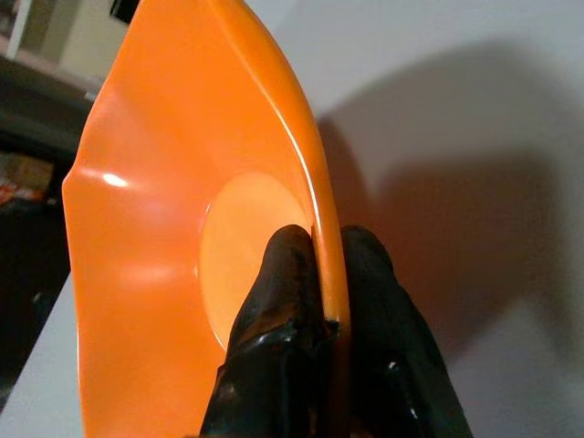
- Tell me the distance between point column 88, row 359 and point column 110, row 147. (Unit: centimetres)
- 11.1cm
- What's the depth to point column 318, row 243? (Unit: centimetres)
- 6.6cm
- Is point column 370, row 275 more distant from the camera than 13cm?
- No
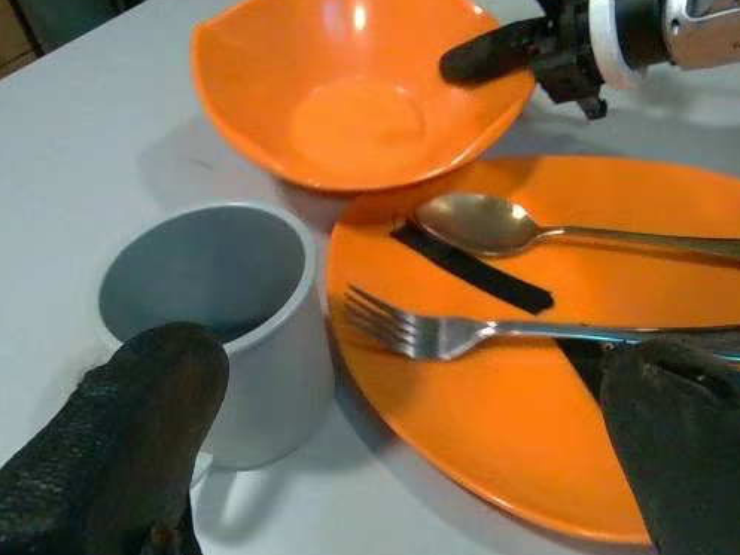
- Tell me the distance between point column 432, row 323 and point column 548, row 551. (Unit: centimetres)
- 10.9cm
- What's the depth to point column 121, row 472? (Unit: centimetres)
- 6.3cm
- Is point column 20, row 517 more distant from the camera than 4cm?
- Yes
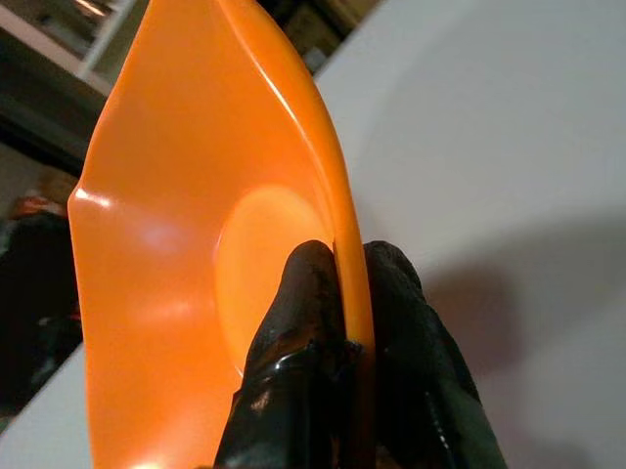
- Tell me the distance between point column 185, row 161 and point column 205, row 234. (Unit: centimetres)
- 3.6cm
- What's the depth to point column 346, row 331? (Unit: centimetres)
- 6.5cm
- Is point column 182, row 344 more distant from the camera than 40cm?
- No
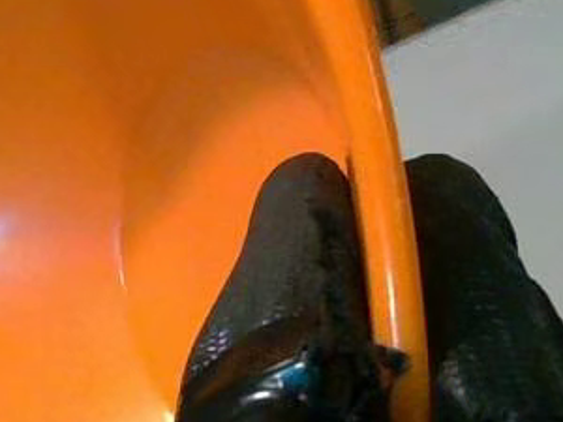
- Tell me the distance between point column 344, row 254 and point column 47, row 372. (Unit: centimetres)
- 14.1cm
- What's the depth to point column 62, row 201? (Unit: centimetres)
- 18.7cm
- Is point column 60, row 263 more distant from the camera than 30cm?
- No
